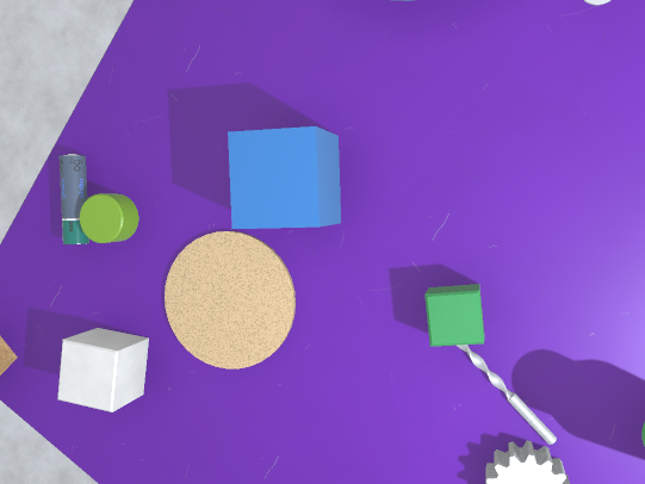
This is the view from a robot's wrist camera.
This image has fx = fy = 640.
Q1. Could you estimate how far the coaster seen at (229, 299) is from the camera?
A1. Somewhere near 45.5 cm.

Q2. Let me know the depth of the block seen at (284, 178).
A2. Close to 38.1 cm.

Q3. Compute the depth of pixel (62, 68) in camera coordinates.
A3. Roughly 126.5 cm from the viewpoint.

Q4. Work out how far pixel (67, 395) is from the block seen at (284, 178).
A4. That's roughly 22.3 cm.

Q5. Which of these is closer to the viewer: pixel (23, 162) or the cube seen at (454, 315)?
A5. The cube seen at (454, 315) is closer to the camera.

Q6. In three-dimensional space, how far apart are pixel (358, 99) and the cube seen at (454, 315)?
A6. roughly 15.6 cm

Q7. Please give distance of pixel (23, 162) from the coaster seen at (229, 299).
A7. Roughly 102.6 cm.

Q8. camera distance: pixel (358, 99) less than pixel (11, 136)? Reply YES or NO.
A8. YES

